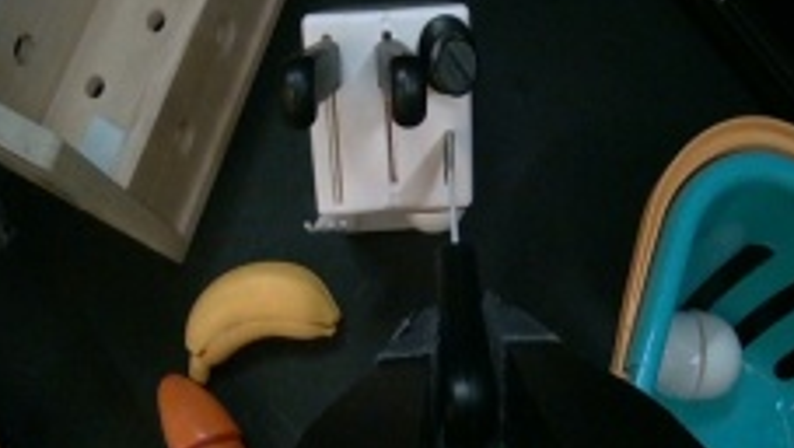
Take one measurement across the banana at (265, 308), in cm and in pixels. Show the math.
True size ≈ 8.0 cm
Edges: (187, 337), (325, 287)
Size in pixels = √((325 - 187)² + (337 - 287)²) = 147 px
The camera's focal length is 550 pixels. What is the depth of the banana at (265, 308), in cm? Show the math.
Distance = focal length · true size / size in pixels = 550 · 8.0 / 147 = 29.9 cm
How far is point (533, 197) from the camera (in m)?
0.333
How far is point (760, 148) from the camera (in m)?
0.219
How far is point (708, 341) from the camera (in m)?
0.286
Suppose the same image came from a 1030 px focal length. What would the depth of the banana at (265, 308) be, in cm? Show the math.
Distance = focal length · true size / size in pixels = 1030 · 8.0 / 147 = 56.1 cm
